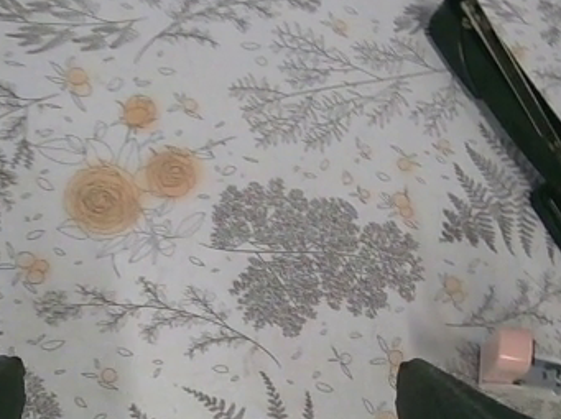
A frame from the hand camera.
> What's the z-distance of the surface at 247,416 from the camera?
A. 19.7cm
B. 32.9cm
B
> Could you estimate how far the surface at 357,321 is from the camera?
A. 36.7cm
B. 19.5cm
A
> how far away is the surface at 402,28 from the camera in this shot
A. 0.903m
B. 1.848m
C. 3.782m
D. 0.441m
D
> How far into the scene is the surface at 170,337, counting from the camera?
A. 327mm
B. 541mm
A
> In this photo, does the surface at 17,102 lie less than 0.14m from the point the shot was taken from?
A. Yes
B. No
B
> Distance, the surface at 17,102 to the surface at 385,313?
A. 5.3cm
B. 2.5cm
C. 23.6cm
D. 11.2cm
C
